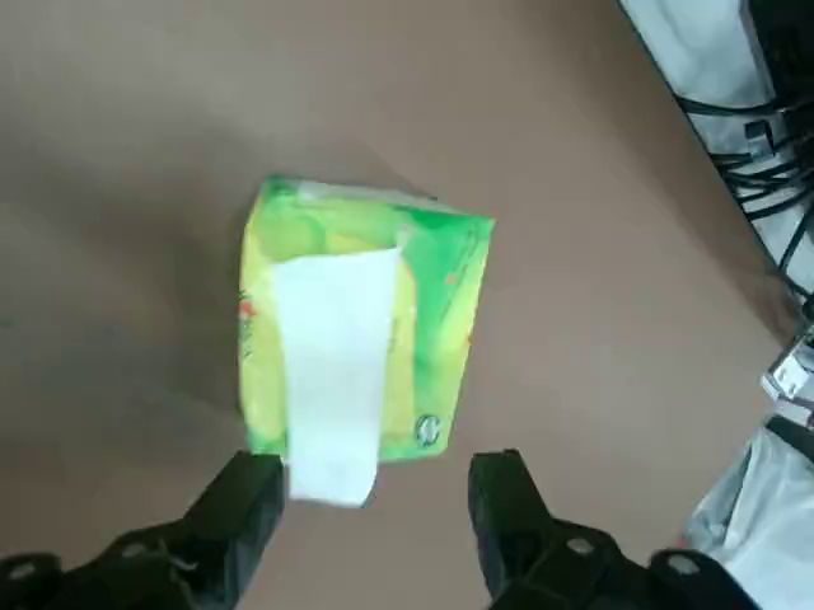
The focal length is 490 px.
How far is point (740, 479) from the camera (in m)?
0.847
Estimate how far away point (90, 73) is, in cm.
19.8
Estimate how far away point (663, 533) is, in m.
0.470
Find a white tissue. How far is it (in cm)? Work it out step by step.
Pixel: (335, 301)
Opposite edges: (310, 498), (336, 256)
Size in the image = √((336 - 310)² + (498 - 256)²) = 243 px
Real size ≈ 11.1 cm
Depth = focal length · real size / size in the image = 490 · 11.1 / 243 = 22.4 cm
